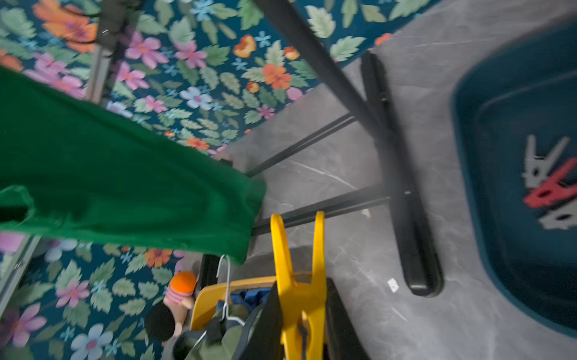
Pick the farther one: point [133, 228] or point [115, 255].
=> point [115, 255]
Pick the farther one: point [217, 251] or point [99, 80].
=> point [99, 80]
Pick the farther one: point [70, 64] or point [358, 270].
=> point [70, 64]
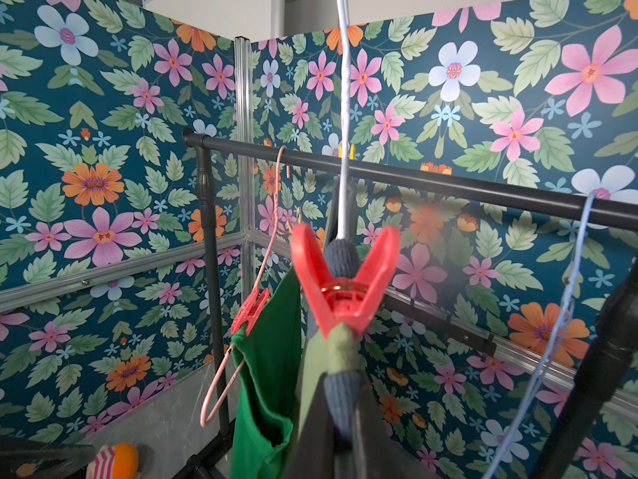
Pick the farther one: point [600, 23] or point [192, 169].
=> point [192, 169]
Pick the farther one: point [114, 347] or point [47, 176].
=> point [114, 347]
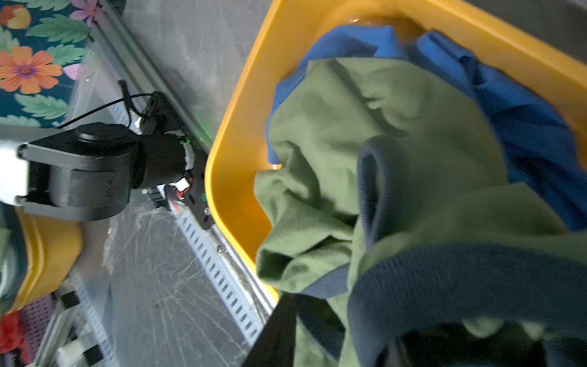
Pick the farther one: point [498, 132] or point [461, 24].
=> point [498, 132]
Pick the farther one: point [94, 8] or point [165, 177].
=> point [94, 8]
